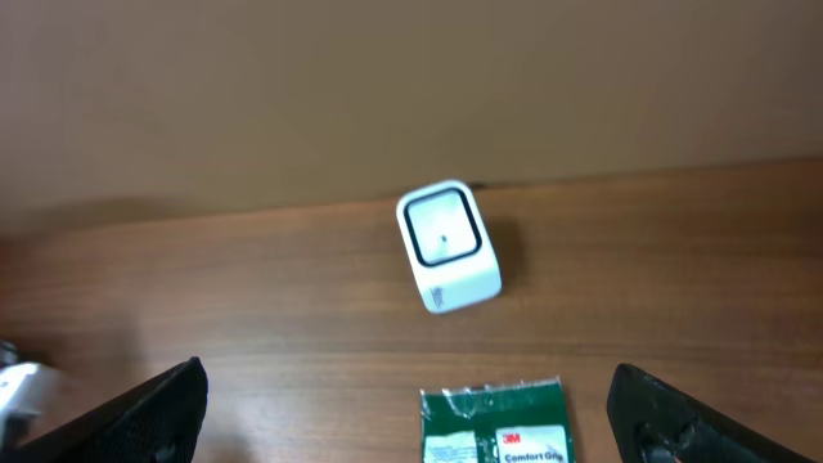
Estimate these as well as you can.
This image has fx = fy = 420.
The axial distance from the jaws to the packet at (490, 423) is 20.7 centimetres.
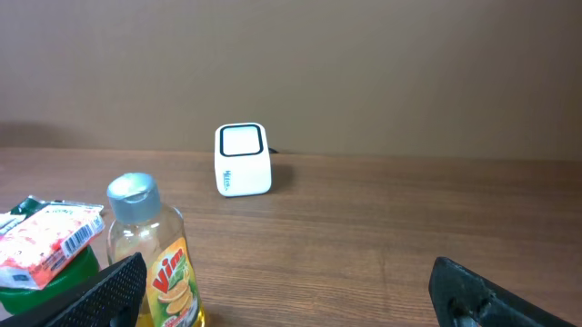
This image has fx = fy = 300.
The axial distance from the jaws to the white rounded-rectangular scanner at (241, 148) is 39.2 centimetres.
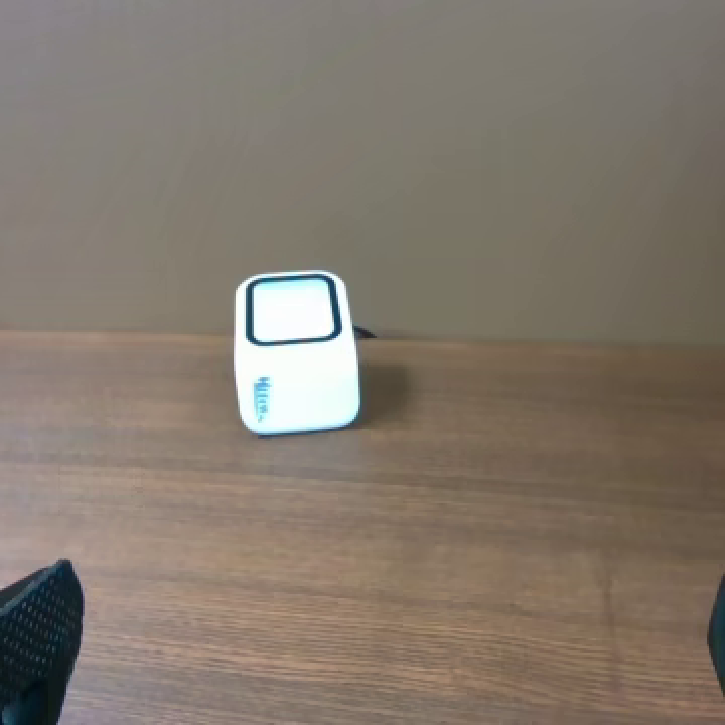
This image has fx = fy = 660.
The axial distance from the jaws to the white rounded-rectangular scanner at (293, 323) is 39.8 centimetres.
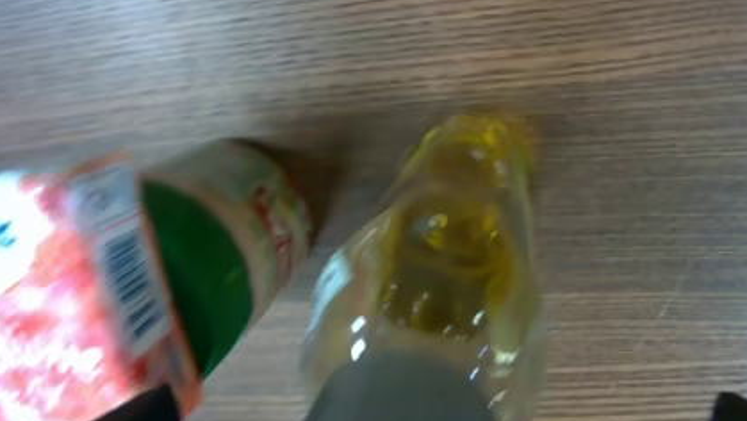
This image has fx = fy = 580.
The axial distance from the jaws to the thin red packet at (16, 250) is 3.8 centimetres.
